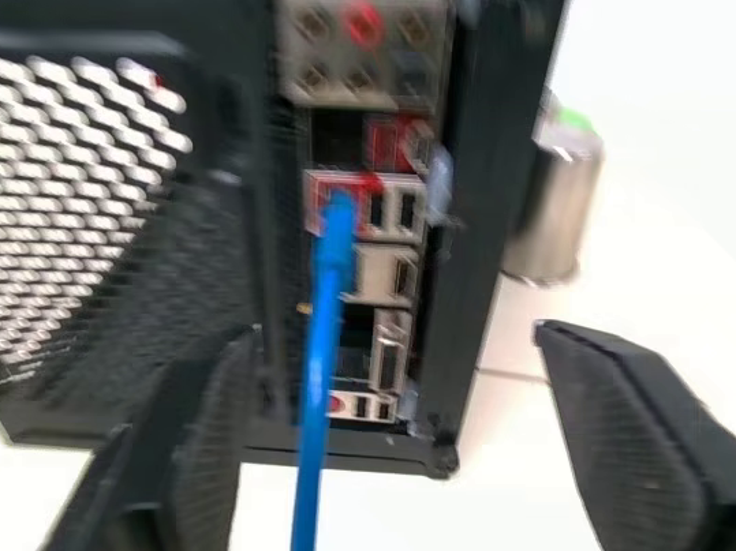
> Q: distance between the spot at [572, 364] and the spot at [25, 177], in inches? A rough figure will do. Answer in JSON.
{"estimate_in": 6}
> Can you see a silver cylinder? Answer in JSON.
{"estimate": true}
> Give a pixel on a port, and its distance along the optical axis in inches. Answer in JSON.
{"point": [320, 198], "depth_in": 6}
